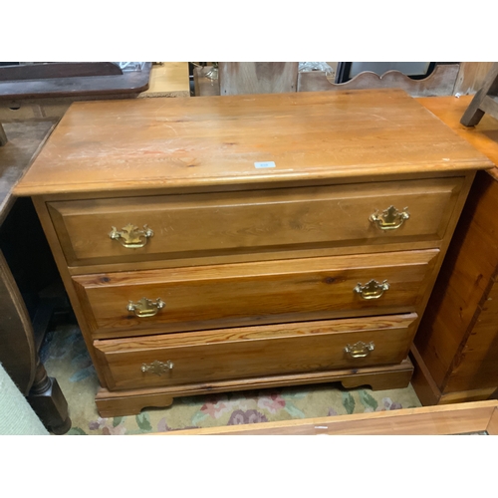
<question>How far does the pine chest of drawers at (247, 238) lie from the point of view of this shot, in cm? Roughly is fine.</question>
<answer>126 cm</answer>
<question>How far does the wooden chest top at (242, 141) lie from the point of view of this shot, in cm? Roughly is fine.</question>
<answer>127 cm</answer>
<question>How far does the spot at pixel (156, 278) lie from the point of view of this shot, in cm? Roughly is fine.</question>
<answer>129 cm</answer>
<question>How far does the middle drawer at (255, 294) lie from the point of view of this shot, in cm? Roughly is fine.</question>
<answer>136 cm</answer>
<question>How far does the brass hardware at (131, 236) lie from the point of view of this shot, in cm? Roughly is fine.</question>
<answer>122 cm</answer>
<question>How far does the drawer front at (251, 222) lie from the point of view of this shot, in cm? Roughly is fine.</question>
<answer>124 cm</answer>
